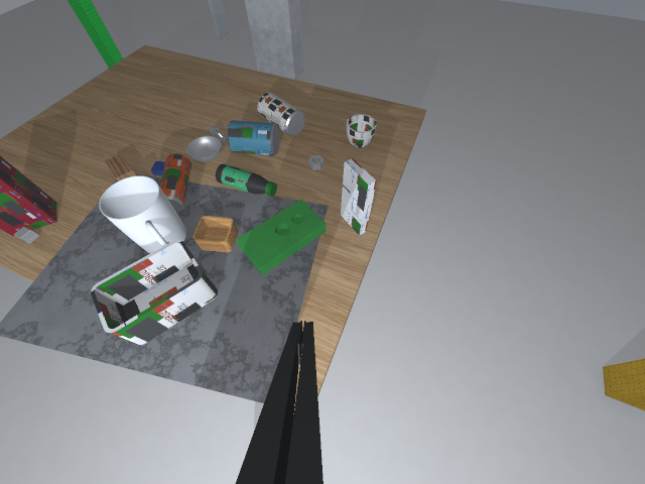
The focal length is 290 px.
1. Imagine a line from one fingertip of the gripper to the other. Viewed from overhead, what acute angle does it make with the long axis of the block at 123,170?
49 degrees
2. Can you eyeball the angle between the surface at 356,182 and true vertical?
1 degree
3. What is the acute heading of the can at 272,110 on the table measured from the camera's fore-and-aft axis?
43 degrees
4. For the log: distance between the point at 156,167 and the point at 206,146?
0.127 meters
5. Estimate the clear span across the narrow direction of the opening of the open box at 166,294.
0.084 meters
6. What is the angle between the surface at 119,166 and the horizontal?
1 degree
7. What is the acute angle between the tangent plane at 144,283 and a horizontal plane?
89 degrees
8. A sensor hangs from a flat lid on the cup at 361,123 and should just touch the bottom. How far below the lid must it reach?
0.047 meters
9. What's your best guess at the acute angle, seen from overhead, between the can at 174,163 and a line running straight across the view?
83 degrees
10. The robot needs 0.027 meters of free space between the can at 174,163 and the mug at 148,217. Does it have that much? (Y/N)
N
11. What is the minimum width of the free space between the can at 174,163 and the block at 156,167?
0.014 meters
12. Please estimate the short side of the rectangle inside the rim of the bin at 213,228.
0.052 meters
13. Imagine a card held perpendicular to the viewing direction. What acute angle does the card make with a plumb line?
58 degrees
